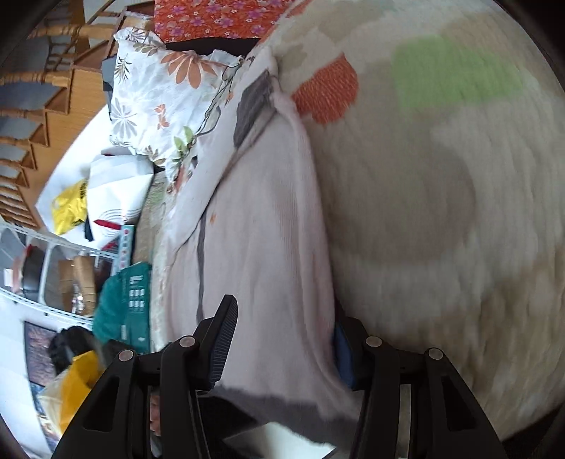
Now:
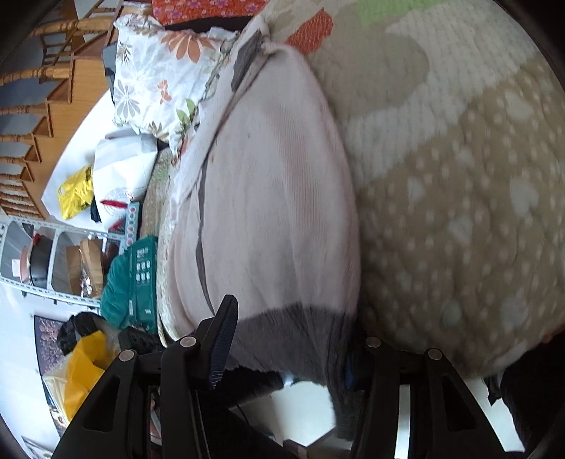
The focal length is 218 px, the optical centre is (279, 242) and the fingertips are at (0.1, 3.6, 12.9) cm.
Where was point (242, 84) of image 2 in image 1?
[246, 140]
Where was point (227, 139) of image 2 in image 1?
[228, 204]
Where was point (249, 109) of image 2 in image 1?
[253, 179]
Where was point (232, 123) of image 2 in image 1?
[234, 186]
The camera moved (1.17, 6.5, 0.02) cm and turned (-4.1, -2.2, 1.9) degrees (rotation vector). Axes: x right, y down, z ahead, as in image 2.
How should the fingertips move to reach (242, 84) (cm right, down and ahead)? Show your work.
In image 1: (246, 140)
Lens distortion: too large to triangulate
Depth by eye ≈ 20.8 cm
Right of the camera ≈ -4.4 cm
Down from the camera ≈ -19.0 cm
Offset = (right, down, depth) − fingertips = (-4.4, -19.0, 20.8) − (0.1, 3.6, 12.9) = (-4.5, -22.6, 7.9) cm
Would the fingertips close on that exact spot? no
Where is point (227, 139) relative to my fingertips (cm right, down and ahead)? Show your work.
In image 1: (228, 204)
Lens distortion: too large to triangulate
Depth by eye ≈ 23.4 cm
Right of the camera ≈ -6.2 cm
Down from the camera ≈ -12.4 cm
Offset = (right, down, depth) − fingertips = (-6.2, -12.4, 23.4) − (0.1, 3.6, 12.9) = (-6.3, -16.0, 10.5) cm
Would the fingertips close on that exact spot? no
